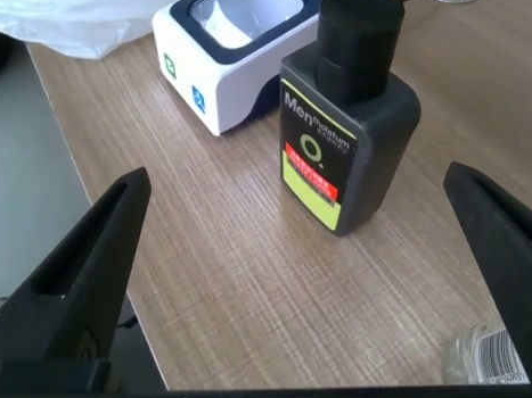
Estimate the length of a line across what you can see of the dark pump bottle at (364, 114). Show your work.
Real span ≈ 6.8 cm
Endpoints: (280, 114), (419, 114)
Apparent span = 419 - 280 = 139 px
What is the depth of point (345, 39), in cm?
14.0
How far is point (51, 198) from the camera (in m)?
1.076
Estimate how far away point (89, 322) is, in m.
0.079
